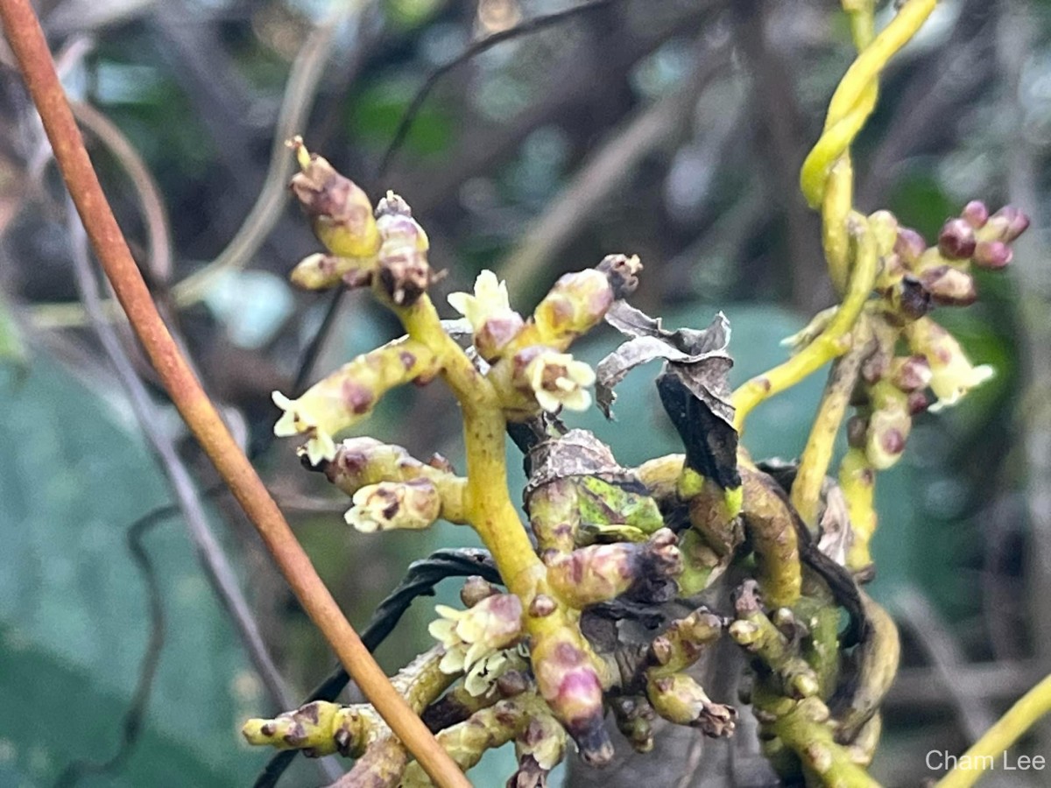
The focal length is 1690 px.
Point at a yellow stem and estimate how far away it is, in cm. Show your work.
Position in the image: (482, 453)
Opposite edges: (425, 295), (530, 598)
Apparent size = √((530 - 425)² + (598 - 295)²) = 321 px
Real size ≈ 1.4 cm
Distance from the camera = focal length · real size / apparent size = 1690 · 1.4 / 321 = 7.4 cm
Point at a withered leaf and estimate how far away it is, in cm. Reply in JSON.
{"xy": [681, 385], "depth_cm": 7.5}
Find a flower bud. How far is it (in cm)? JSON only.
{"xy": [350, 394], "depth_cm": 6.7}
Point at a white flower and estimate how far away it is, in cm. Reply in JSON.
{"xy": [478, 639], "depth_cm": 7.0}
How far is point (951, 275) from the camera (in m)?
0.084
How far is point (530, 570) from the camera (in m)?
0.072
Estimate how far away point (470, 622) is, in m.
0.070
